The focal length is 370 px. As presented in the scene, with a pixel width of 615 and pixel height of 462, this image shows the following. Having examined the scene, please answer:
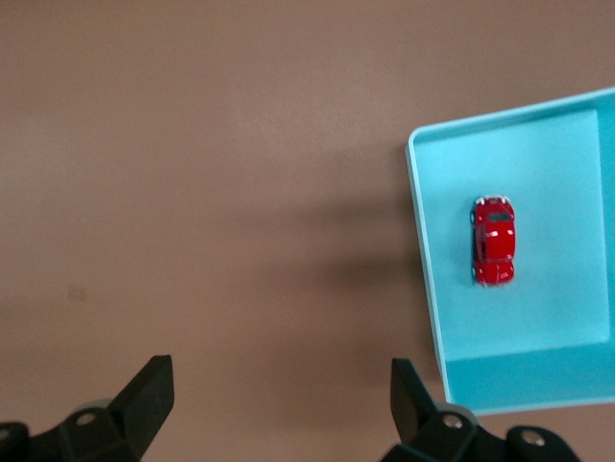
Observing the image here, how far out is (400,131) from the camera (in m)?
0.460

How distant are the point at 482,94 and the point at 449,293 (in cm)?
25.0

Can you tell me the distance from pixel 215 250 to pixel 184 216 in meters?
0.065

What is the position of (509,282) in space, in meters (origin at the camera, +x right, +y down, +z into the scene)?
(0.258, 0.065, 0.477)

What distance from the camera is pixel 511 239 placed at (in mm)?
432

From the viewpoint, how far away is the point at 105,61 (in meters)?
0.486

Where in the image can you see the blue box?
(424,260)

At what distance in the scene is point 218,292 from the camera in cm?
52.8

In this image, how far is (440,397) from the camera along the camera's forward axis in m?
0.519

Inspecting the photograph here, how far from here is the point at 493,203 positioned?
445mm

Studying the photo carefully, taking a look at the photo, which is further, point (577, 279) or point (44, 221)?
point (44, 221)

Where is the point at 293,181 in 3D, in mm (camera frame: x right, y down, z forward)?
(-21, -67, 487)

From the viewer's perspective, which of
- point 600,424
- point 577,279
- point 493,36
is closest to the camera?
point 493,36

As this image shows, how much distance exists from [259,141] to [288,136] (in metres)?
0.039

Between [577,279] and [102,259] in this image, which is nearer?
[577,279]

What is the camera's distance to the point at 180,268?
528 mm

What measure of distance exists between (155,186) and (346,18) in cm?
32.8

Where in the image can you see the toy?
[493, 240]

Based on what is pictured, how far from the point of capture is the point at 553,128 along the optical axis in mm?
436
